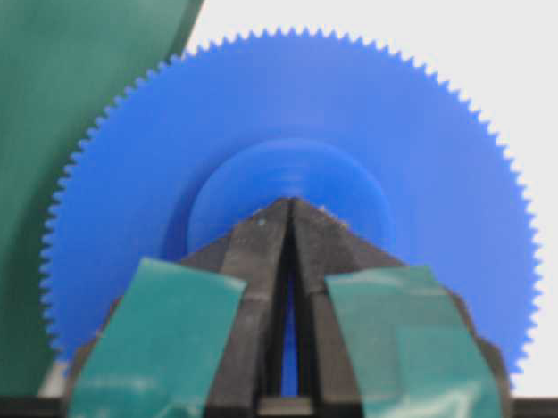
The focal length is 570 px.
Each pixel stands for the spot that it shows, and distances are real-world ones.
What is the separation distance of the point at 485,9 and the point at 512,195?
0.051m

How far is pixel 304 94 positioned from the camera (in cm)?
15.3

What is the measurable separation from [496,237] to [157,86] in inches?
3.88

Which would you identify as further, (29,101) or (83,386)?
(29,101)

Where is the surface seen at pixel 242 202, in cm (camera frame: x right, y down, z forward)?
(-1.0, -0.2, 15.1)

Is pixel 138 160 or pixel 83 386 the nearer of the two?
pixel 83 386

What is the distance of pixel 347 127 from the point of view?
0.502 ft

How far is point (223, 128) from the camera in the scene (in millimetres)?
153

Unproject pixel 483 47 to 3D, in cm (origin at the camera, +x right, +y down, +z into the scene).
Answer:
(5.5, -4.3, 15.3)

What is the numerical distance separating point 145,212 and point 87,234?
0.016 meters

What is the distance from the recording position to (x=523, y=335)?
0.481 feet

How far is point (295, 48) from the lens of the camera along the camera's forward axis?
15.3 cm

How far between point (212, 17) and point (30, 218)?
7.2 centimetres

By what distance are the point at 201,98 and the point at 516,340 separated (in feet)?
0.341

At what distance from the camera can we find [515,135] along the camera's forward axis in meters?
0.151

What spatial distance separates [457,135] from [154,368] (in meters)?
0.113

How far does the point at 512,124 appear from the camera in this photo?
151mm

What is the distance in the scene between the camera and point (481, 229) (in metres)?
0.150

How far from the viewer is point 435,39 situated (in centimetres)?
15.3

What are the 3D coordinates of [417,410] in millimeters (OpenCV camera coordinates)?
(15, 21, 61)

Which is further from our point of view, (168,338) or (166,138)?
(166,138)
